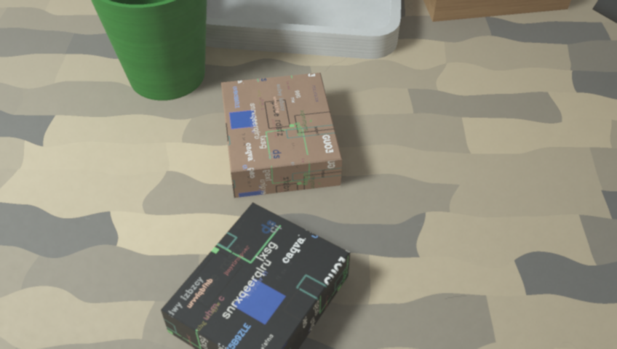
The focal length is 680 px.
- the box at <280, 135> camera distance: 453 millimetres.
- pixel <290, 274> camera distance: 384 millimetres.
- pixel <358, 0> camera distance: 591 millimetres.
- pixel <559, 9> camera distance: 587 millimetres.
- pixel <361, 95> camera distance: 519 millimetres.
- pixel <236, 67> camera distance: 538 millimetres.
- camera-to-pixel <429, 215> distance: 446 millimetres.
